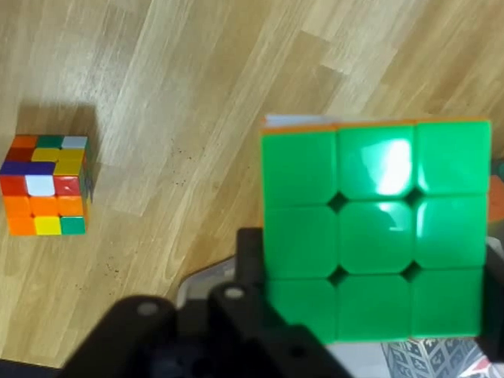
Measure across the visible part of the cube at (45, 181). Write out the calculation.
Actual size ≈ 7.6 cm
Endpoints: (45, 135), (45, 235)
Size in pixels = 235 - 135 = 100 px
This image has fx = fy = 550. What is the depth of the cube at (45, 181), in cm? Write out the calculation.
Depth = focal length * actual size / size in pixels = 550 * 7.6 / 100 = 41.8 cm
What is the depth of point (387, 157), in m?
0.138
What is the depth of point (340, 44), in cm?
41.3
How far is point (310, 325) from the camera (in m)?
0.146
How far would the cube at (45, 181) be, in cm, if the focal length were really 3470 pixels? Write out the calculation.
Depth = focal length * actual size / size in pixels = 3470 * 7.6 / 100 = 263.7 cm
